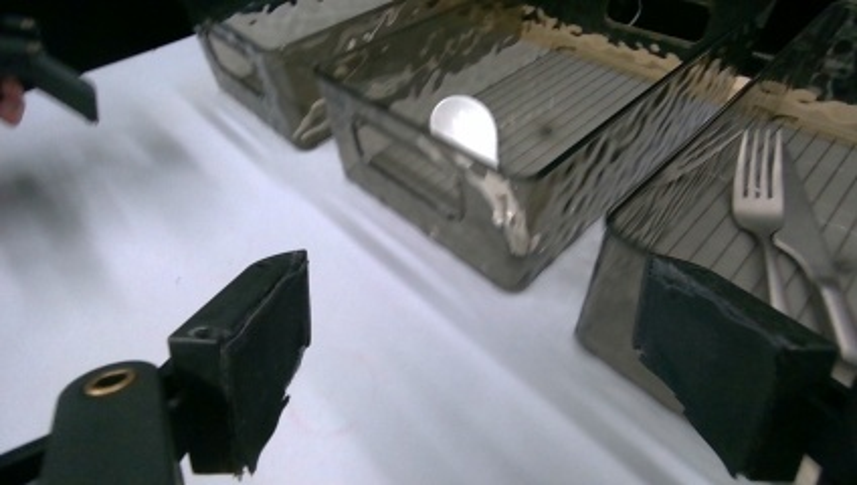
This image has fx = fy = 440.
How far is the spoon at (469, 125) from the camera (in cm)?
31.7
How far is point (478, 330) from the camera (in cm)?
21.2
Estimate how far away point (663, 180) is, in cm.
17.7
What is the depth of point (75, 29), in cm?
46.2
